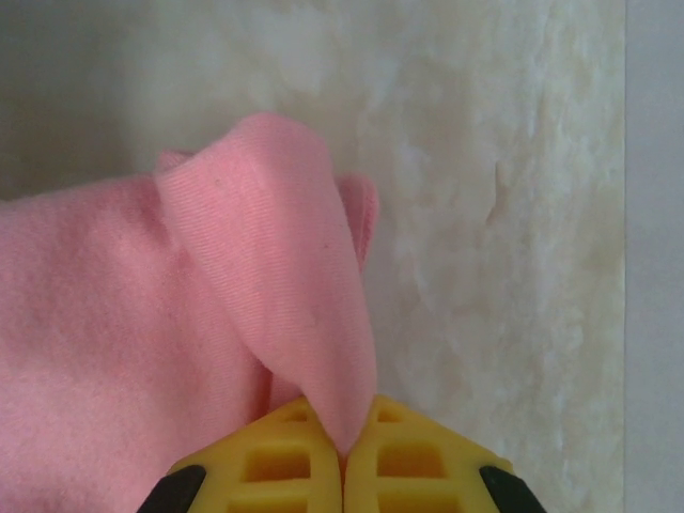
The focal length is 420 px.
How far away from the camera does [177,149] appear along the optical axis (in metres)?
0.121

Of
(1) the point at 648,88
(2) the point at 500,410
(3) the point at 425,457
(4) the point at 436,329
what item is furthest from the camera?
(1) the point at 648,88

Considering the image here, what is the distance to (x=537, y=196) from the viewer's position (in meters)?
0.206

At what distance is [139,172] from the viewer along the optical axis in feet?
0.382

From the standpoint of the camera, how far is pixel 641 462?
0.267 m

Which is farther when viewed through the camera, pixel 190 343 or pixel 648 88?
pixel 648 88

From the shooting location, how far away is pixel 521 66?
0.193 metres

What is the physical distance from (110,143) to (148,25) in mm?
34

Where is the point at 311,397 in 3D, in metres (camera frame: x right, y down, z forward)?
(-0.006, 0.025, 0.076)

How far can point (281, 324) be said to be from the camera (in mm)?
77

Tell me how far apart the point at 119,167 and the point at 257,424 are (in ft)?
0.264

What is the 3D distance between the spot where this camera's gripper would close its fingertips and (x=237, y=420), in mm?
41

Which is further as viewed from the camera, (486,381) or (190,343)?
(486,381)

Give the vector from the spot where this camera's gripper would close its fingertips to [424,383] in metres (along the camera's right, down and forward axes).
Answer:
(0.035, 0.017, 0.086)

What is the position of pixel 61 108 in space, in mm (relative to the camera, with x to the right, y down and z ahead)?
(-72, -39, 106)

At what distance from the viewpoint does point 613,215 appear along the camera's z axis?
0.244 metres

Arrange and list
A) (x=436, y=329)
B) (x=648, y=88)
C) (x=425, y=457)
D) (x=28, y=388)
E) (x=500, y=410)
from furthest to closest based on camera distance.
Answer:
(x=648, y=88) > (x=500, y=410) > (x=436, y=329) > (x=28, y=388) > (x=425, y=457)

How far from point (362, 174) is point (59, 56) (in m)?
0.095

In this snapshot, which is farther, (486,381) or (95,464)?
(486,381)

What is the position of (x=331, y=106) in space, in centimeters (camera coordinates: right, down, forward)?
(-0.4, -5.4, 14.5)

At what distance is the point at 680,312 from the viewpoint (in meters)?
0.236

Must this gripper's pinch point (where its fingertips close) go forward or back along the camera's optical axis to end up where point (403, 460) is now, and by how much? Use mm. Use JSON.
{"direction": "back", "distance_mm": 21}

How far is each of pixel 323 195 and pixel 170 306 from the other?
0.060 metres

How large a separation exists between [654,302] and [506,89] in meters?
0.161

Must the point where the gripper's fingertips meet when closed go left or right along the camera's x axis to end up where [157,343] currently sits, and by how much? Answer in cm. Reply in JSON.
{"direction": "left", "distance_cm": 5.0}

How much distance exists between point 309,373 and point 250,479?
0.063ft

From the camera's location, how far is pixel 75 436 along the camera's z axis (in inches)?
4.19
